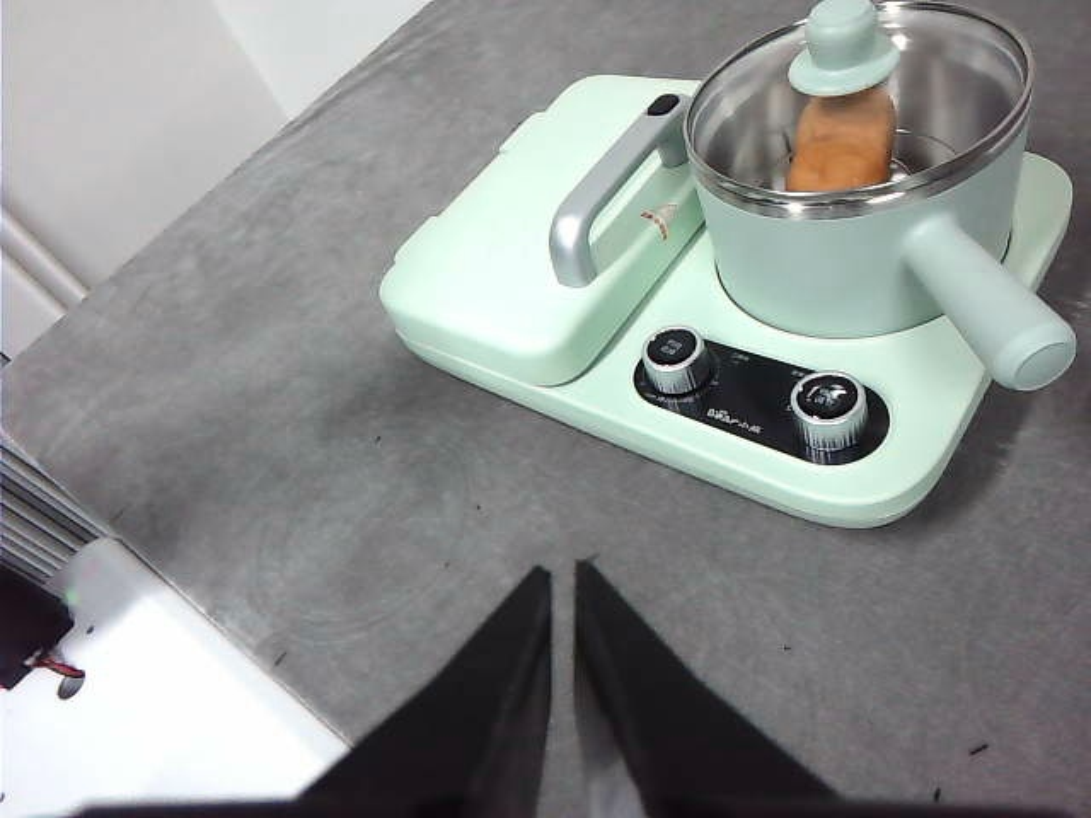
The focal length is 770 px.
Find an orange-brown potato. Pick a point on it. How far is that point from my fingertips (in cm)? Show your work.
Where the fingertips would meet: at (565, 591), depth ≈ 12.3 cm
Orange-brown potato: at (846, 132), depth ≈ 36.5 cm
Ahead = object depth - fingertip depth = 36.5 - 12.3 = 24.2 cm
Right of the fingertips ≈ 13.4 cm
Down from the fingertips ≈ -15.9 cm
Distance = sqrt(ahead^2 + right^2 + down^2) = sqrt(24.2^2 + 13.4^2 + (-15.9)^2) = 31.9 cm
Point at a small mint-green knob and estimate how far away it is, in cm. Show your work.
Position in the image: (846, 58)
Edge pixels: (805, 48), (895, 48)
Size in the image = 895 - 805 = 90 px
True size ≈ 4.0 cm
Distance from the camera = focal length * true size / size in the image = 770 * 4.0 / 90 = 34.2 cm
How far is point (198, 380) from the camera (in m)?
0.653
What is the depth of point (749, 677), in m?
0.361
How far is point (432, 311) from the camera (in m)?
0.472
